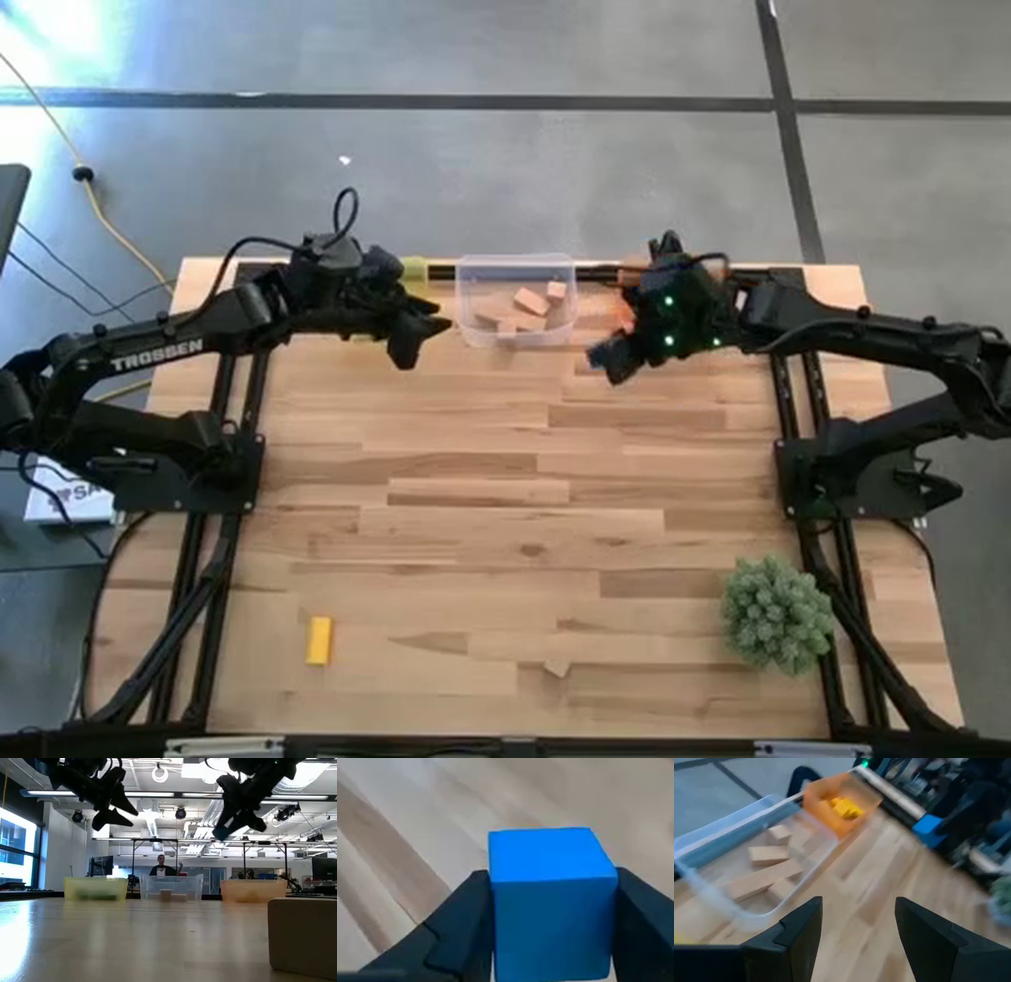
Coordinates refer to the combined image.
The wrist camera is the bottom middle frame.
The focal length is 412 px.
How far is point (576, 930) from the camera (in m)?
0.10
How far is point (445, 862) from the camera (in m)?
0.34
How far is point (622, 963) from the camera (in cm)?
7.9
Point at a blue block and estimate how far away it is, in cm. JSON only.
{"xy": [551, 903], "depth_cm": 9.2}
